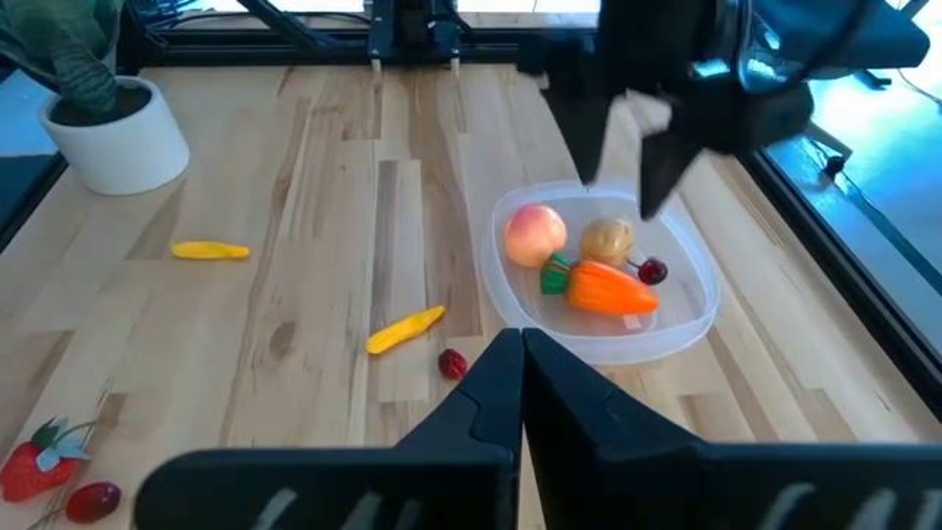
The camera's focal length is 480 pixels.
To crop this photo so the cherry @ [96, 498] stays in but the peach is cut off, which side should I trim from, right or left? right
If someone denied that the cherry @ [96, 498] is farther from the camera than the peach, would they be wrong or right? right
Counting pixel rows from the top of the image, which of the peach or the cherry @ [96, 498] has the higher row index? the cherry
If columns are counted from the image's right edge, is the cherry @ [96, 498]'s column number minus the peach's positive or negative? positive
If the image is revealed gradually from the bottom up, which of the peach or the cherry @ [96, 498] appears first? the cherry
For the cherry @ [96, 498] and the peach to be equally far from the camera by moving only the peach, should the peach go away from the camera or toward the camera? toward the camera
